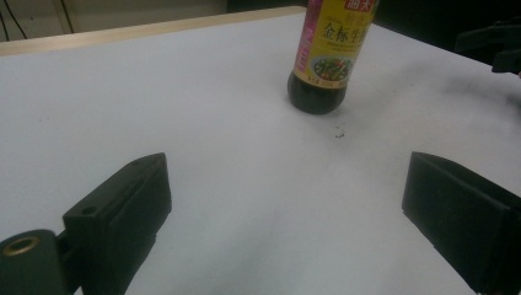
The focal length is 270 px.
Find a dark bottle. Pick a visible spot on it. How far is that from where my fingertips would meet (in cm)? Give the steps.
Where the fingertips would meet: pixel (283, 165), depth ≈ 11.4 cm
Dark bottle: pixel (339, 19), depth ≈ 22.6 cm
Ahead = object depth − fingertip depth = 22.6 − 11.4 = 11.2 cm
Right of the fingertips ≈ 5.8 cm
Down from the fingertips ≈ -11.7 cm
Straight-line distance = √(ahead² + right² + down²) = √(11.2² + 5.8² + (-11.7)²) = 17.2 cm
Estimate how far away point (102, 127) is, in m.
0.239
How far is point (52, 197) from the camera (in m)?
0.181
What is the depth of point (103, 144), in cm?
22.3
